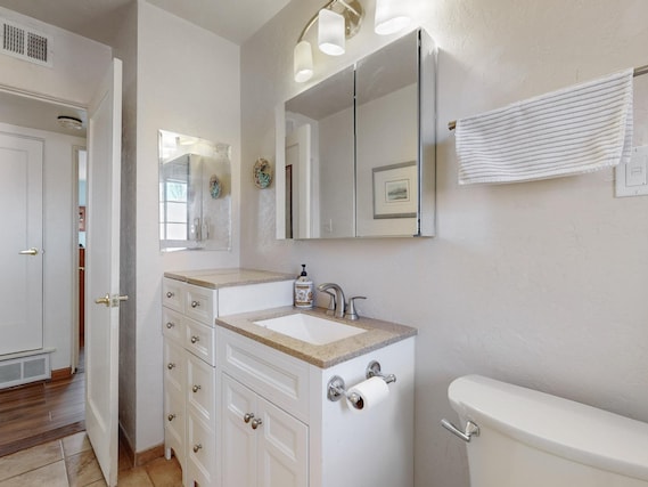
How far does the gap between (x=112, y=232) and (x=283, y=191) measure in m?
0.85

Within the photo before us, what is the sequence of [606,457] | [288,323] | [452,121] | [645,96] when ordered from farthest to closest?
[288,323] → [452,121] → [645,96] → [606,457]

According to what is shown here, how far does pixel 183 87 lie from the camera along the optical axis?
185cm

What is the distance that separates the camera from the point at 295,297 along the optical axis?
1.57 m

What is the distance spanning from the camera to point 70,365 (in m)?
2.65

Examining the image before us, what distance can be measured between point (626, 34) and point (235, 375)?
1.53 meters

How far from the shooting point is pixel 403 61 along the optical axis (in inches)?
46.9

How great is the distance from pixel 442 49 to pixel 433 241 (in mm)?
679

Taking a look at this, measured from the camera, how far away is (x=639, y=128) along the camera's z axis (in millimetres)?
803

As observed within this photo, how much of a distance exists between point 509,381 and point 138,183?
1.87 meters

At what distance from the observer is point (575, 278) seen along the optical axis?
0.89m

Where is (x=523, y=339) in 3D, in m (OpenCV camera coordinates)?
(0.59, 0.28, 0.97)

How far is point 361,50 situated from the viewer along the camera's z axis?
138 cm

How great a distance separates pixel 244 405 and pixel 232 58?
2.08 metres

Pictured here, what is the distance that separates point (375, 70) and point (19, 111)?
244cm

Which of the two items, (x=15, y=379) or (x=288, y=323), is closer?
(x=288, y=323)

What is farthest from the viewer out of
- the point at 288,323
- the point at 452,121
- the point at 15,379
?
the point at 15,379

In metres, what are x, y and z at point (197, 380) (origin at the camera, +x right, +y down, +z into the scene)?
(-0.58, 0.62, 1.42)

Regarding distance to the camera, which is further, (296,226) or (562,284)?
(296,226)

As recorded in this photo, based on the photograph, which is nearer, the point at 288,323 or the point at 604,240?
the point at 604,240

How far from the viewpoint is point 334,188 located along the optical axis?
4.85 ft

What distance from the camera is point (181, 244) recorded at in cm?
183

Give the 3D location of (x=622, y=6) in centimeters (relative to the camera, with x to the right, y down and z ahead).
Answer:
(74, -59, 82)
